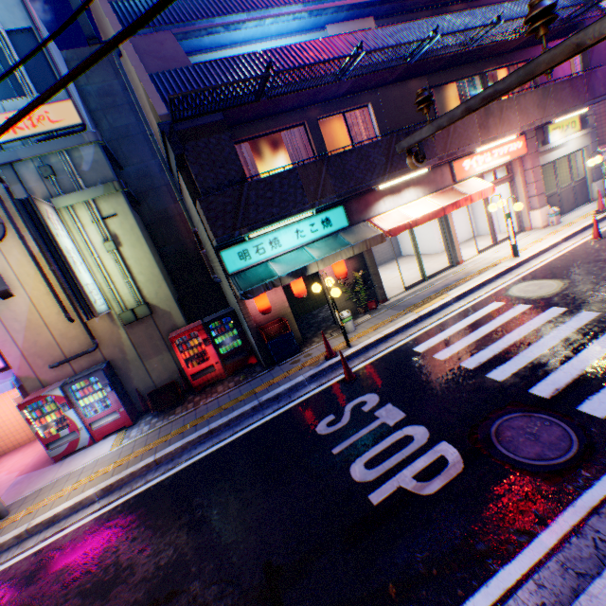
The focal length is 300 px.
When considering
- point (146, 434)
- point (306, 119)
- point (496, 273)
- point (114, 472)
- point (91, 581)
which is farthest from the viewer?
point (496, 273)

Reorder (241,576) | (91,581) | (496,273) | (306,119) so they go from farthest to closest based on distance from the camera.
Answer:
(496,273) > (306,119) > (91,581) > (241,576)

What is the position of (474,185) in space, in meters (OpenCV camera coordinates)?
(6.63, -4.55, 11.70)

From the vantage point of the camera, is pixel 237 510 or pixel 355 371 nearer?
pixel 237 510

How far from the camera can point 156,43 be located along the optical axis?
28.5ft

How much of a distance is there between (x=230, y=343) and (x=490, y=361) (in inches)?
304

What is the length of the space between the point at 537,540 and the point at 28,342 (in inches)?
492

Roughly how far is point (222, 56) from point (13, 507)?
47.7ft

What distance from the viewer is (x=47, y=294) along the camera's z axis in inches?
365

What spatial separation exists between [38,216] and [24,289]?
9.04 ft

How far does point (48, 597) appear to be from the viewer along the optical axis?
493 centimetres

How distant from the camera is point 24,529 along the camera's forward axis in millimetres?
6535

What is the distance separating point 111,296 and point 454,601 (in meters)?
10.8

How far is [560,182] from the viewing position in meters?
15.5

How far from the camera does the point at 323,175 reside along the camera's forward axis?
28.9ft

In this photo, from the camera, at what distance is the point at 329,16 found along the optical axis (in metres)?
11.1

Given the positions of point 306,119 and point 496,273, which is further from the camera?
point 496,273

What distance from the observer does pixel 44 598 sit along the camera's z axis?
4.94 metres

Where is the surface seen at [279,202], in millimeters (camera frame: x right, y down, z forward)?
(-647, -2811, 8445)

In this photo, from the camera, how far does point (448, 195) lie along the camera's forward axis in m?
11.4

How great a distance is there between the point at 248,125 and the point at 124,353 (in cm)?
836

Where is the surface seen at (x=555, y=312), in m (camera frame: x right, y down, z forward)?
(6.09, 0.24, 7.32)

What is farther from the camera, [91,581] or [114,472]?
[114,472]
